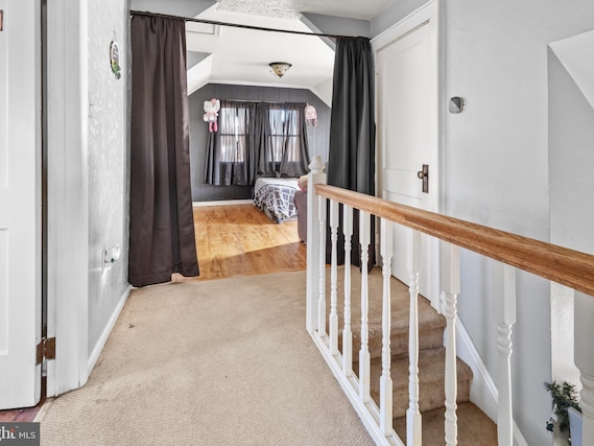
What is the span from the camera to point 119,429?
145 cm

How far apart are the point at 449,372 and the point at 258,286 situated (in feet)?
6.87

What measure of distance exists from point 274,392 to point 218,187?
6.60 m

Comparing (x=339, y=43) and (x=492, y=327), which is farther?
(x=339, y=43)

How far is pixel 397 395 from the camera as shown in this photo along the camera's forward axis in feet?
6.64

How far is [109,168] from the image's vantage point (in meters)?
2.22

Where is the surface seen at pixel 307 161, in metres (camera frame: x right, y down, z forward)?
(0.22, -1.30, 8.19)

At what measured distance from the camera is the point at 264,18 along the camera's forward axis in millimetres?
3623

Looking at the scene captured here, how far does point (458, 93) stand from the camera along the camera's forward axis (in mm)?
2318

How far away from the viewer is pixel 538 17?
1.77 meters

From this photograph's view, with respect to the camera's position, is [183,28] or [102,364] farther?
[183,28]

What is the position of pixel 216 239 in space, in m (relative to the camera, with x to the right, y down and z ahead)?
(-0.99, 0.21, 4.83)

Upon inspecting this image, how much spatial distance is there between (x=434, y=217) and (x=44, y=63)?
1.63 meters

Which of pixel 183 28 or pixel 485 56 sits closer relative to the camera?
pixel 485 56

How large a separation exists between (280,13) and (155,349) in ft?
8.92

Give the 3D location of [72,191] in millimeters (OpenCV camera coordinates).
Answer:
(-937, -131, 1637)

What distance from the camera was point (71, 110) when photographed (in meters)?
1.61

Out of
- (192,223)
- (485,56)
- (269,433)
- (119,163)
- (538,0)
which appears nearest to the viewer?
(269,433)

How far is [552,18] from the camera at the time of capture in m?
1.70

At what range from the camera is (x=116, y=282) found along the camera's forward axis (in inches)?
96.4

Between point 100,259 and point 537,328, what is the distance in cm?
221

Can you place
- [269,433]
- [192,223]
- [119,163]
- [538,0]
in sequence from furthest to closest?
[192,223]
[119,163]
[538,0]
[269,433]

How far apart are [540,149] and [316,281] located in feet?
4.21
